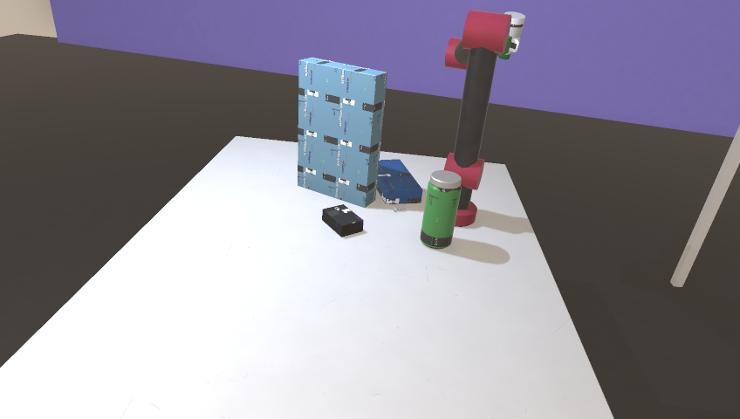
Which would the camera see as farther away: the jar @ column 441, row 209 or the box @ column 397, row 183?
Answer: The box.
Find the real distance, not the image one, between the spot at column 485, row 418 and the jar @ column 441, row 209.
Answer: roughly 16.7 inches
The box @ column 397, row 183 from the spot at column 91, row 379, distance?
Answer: ~29.9 inches
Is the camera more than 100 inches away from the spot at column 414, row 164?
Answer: no
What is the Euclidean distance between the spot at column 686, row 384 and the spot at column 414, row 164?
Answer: About 44.6 inches, straight-line.
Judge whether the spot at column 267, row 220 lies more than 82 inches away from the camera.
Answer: no
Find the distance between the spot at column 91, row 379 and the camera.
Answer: Close to 25.7 inches.
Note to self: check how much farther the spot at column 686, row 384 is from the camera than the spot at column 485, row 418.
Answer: 36.3 inches, approximately.
